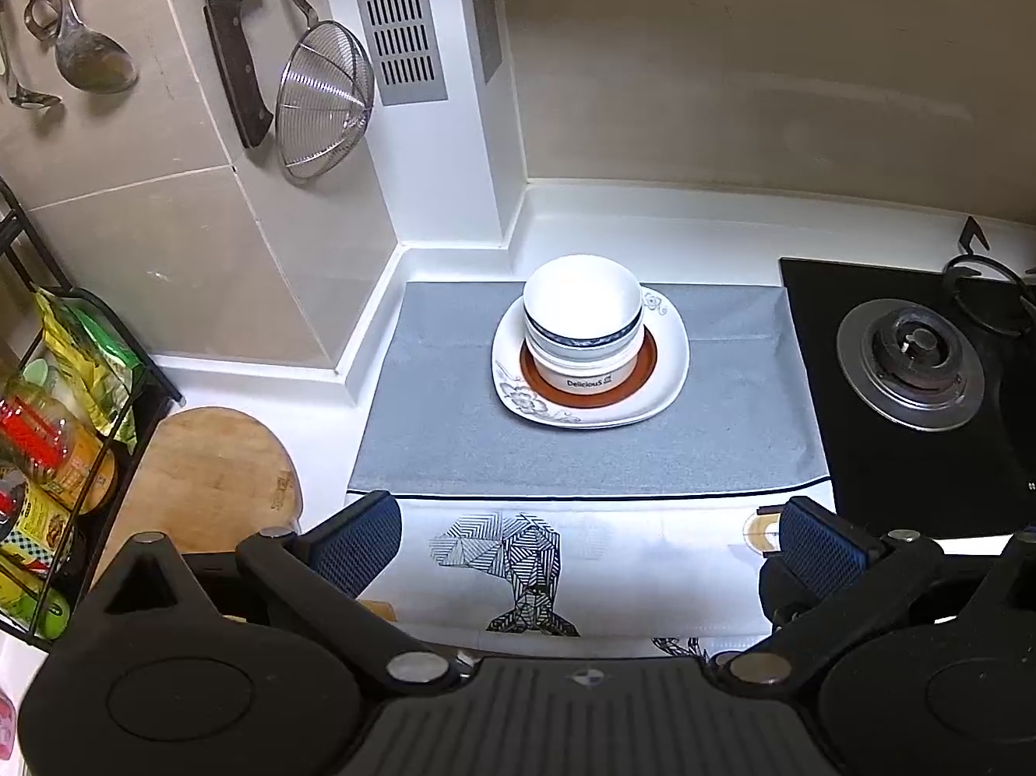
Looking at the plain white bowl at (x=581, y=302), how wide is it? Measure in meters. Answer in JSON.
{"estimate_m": 0.117}

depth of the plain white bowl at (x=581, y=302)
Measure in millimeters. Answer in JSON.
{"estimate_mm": 584}

